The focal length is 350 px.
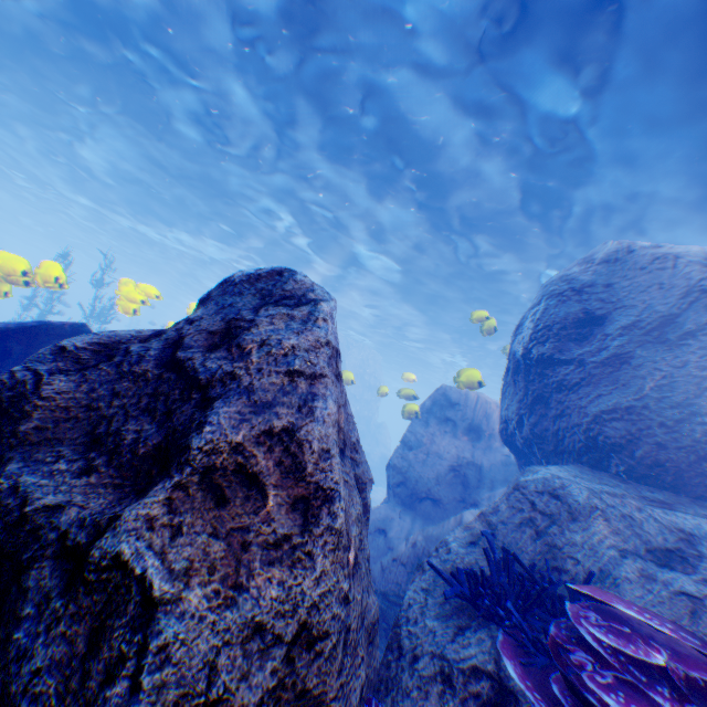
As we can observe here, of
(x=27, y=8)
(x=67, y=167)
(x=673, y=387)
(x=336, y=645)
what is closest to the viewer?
(x=336, y=645)

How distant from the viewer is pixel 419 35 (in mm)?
7828

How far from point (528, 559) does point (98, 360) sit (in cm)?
395

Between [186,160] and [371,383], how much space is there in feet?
84.4

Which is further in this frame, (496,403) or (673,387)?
(496,403)

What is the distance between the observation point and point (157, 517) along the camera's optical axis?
1332 mm

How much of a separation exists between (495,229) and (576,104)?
5081mm

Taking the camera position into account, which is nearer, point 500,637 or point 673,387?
point 500,637

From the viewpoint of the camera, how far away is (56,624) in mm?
1143

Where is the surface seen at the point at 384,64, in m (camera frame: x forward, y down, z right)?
(8.70, -7.11, 0.77)

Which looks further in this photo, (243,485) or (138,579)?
(243,485)

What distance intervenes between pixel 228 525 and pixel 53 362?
1.33 meters

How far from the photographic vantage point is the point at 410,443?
984 cm

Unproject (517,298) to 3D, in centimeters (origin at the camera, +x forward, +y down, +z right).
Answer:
(1717, -266, 797)

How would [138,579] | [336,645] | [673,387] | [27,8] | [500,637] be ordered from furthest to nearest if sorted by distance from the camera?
[27,8]
[673,387]
[500,637]
[336,645]
[138,579]

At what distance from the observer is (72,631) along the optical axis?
1.13 meters

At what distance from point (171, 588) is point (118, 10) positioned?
1485 cm

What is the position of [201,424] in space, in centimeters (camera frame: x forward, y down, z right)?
(163, 33, -70)

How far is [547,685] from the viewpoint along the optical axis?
2.07m

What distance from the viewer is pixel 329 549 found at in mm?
1666

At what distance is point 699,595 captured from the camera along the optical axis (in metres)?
2.67

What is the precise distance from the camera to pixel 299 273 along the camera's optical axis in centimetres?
259

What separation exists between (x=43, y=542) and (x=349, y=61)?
11.2 metres
